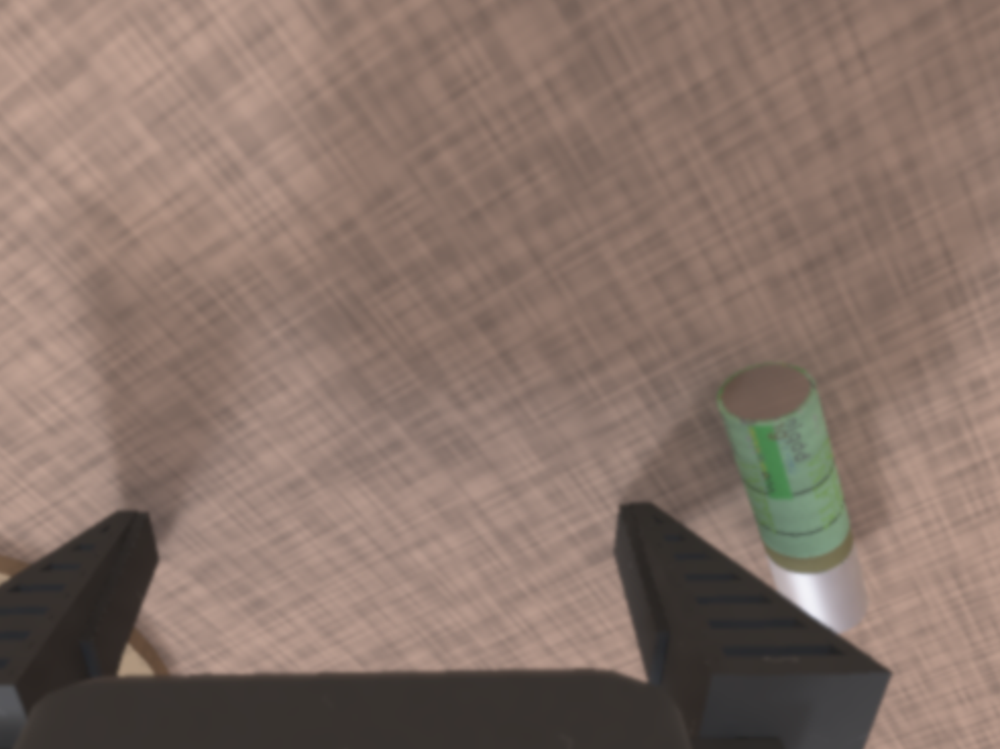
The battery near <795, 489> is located 3 inches from the end effector's fingertips.
